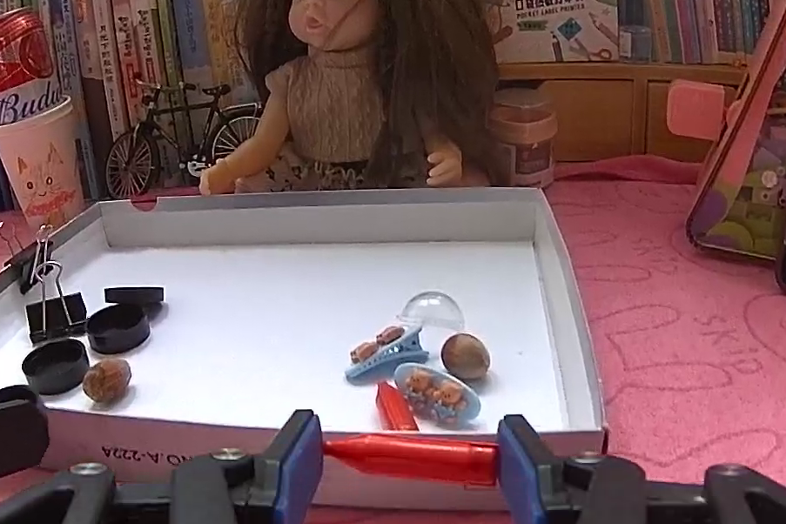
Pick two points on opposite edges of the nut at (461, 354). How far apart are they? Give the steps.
True size: about 2.2 cm
Edges: (442, 345), (489, 369)
Size in the image = sqrt((489 - 442)^2 + (369 - 345)^2) = 53 px
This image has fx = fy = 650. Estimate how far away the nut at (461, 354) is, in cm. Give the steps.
Distance = focal length * true size / size in the image = 650 * 2.2 / 53 = 27.0 cm
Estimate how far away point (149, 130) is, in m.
0.532
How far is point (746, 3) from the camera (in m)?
0.512
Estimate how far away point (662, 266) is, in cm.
36.3
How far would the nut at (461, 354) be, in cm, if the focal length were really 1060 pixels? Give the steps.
Distance = focal length * true size / size in the image = 1060 * 2.2 / 53 = 44.0 cm
